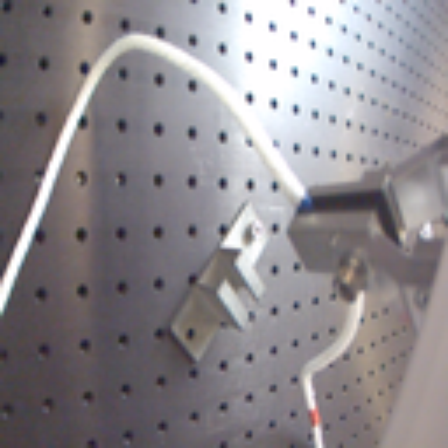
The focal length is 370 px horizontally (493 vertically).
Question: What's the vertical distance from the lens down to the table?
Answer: The camera is at 21.0 cm.

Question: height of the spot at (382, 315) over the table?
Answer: It's 0.0 cm up.

